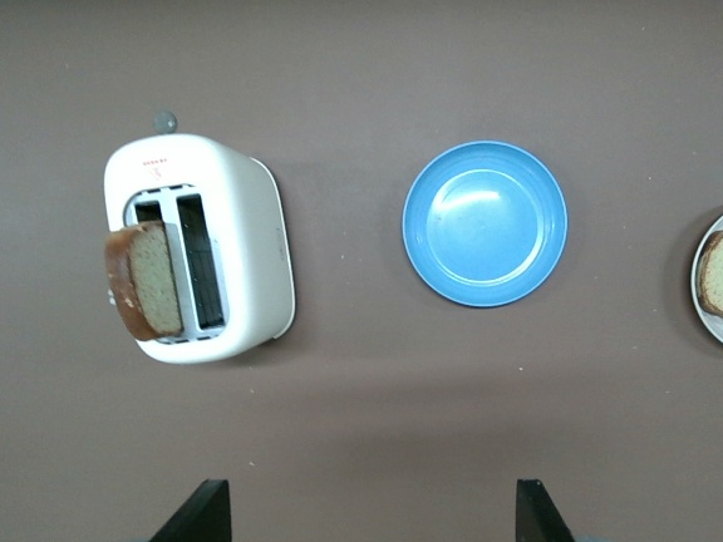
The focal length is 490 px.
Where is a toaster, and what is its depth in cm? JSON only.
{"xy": [214, 195], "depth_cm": 45.8}
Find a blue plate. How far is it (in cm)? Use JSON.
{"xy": [483, 220], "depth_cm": 60.2}
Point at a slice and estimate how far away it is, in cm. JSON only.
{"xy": [138, 251], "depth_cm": 41.4}
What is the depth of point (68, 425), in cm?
65.7
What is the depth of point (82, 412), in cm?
65.4
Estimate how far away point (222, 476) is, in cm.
65.7
